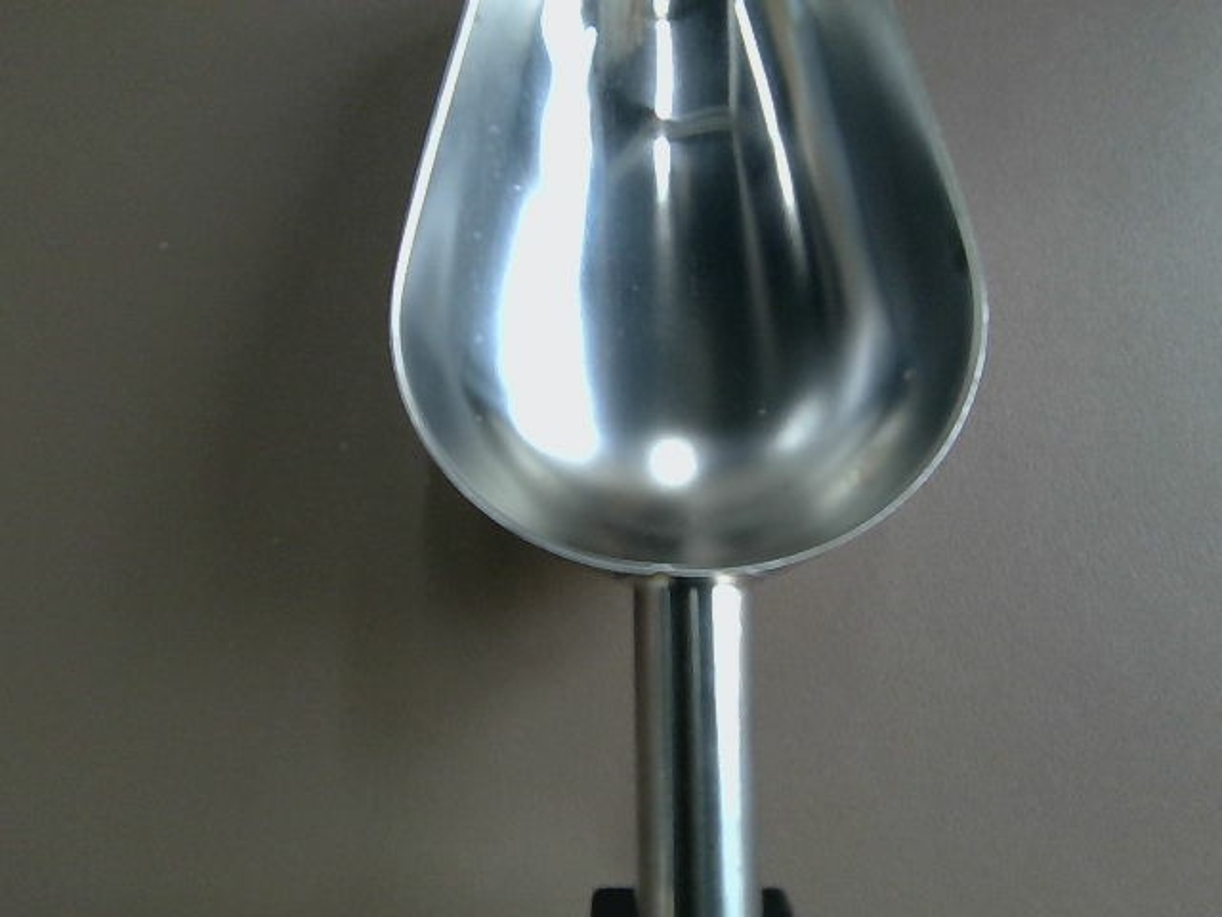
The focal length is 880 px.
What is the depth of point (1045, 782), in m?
0.173
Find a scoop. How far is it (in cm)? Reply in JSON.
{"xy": [690, 304], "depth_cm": 15.3}
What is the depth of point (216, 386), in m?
0.186
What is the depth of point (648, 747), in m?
0.106
